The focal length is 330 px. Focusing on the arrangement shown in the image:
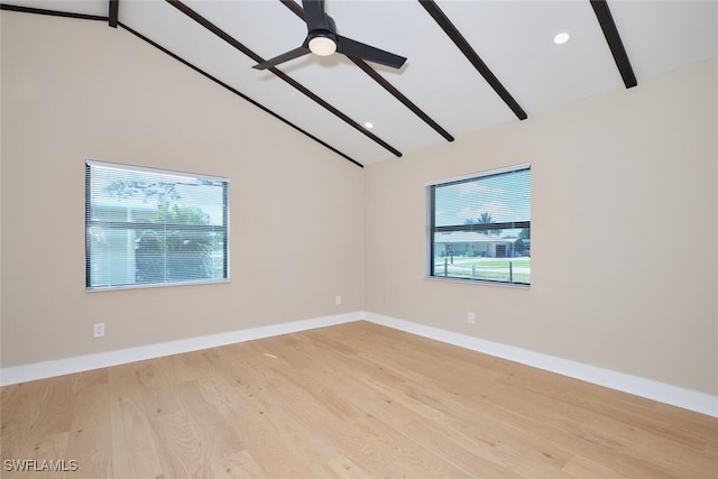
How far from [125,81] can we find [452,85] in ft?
10.5

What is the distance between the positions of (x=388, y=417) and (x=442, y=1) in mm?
2879

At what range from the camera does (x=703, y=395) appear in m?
2.26

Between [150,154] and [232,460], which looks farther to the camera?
[150,154]

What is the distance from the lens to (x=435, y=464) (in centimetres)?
174

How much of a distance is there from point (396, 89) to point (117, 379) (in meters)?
3.67

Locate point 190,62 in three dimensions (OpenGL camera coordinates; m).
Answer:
(-1.84, 1.93, -3.55)

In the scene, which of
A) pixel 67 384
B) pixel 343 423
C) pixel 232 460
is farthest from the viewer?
pixel 67 384

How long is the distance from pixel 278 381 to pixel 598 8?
350 centimetres

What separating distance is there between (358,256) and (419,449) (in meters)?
3.29

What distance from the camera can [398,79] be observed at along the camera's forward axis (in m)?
3.09

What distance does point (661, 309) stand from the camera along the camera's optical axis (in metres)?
2.45

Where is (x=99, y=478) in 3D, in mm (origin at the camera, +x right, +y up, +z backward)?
(-1303, -1199, -1635)

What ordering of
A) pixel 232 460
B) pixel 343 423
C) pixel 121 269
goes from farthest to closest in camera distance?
pixel 121 269
pixel 343 423
pixel 232 460

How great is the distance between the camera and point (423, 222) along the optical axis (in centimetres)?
419

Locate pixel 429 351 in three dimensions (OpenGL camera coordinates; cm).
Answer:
(76, -122, -354)

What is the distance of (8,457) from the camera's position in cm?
178

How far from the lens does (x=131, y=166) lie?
10.7ft

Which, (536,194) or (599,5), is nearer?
(599,5)

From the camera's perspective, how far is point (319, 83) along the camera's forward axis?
3.40 metres

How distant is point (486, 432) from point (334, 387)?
1.18m

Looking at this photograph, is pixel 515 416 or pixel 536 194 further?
pixel 536 194

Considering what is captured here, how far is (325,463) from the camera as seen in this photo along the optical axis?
175cm
